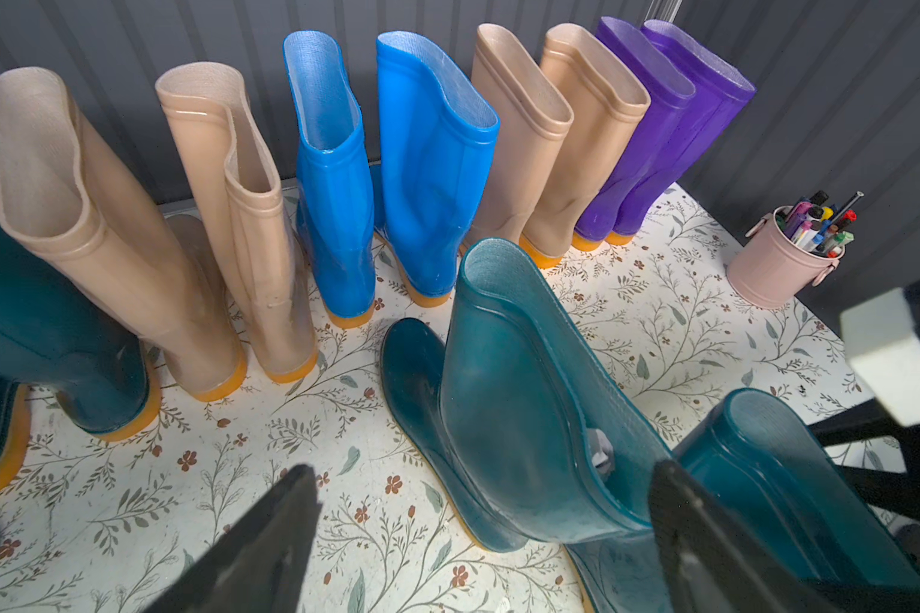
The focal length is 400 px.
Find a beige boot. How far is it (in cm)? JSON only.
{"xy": [231, 169], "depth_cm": 25.2}
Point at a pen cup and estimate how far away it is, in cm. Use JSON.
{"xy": [774, 269], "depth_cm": 57.0}
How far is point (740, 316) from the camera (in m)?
0.596
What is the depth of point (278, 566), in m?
0.079
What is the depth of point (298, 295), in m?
0.378
